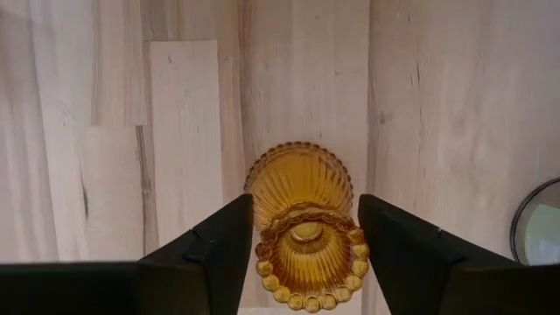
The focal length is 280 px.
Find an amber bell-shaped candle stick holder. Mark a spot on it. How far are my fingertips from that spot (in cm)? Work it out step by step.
Where the fingertips would meet: at (308, 209), depth ≈ 11.0 cm
Amber bell-shaped candle stick holder: at (311, 249), depth ≈ 10.6 cm
Forward = object depth − fingertip depth = 10.6 − 11.0 = -0.4 cm
Right of the fingertips ≈ 0.1 cm
Down from the fingertips ≈ 1.4 cm
Total distance = √(forward² + right² + down²) = √((-0.4)² + 0.1² + 1.4²) = 1.5 cm
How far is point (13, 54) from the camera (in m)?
0.174
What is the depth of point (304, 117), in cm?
17.9
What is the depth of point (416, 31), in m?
0.173
